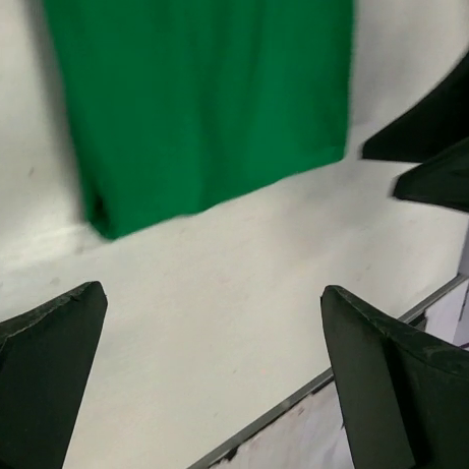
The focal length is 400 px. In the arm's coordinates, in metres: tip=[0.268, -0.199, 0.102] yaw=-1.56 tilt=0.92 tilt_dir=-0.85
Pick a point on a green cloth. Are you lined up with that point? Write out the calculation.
Green cloth: at (202, 101)
Spot straight below the gripper: (96, 239)
Error right in the image: about 0.065 m
Error up in the image: about 0.068 m
Image right, in the arm's axes = (cos(yaw), sin(yaw)) = (cos(-1.56), sin(-1.56)) = (0.011, -1.000)
Image up, in the arm's axes = (-sin(yaw), cos(yaw)) = (1.000, 0.011)
Move = error right * image right + error up * image up = 0.065 * (0.011, -1.000) + 0.068 * (1.000, 0.011) = (0.069, -0.064) m
Goal = tip + move = (0.268, -0.199) + (0.069, -0.064) = (0.337, -0.263) m
Length of the move = sqrt(0.069^2 + (-0.064)^2) = 0.094 m
Lined up (within 0.02 m)? 0.094 >= 0.02, so no
